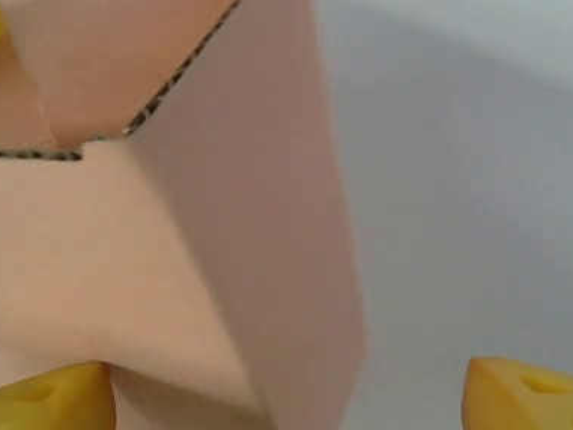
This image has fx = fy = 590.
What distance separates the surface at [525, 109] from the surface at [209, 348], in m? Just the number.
0.296
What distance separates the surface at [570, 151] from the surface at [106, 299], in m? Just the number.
0.295
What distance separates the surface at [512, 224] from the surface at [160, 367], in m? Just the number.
0.247
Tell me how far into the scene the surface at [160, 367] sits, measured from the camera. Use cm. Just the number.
9.4
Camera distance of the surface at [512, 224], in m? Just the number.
0.300
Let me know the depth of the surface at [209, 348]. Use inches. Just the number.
3.4
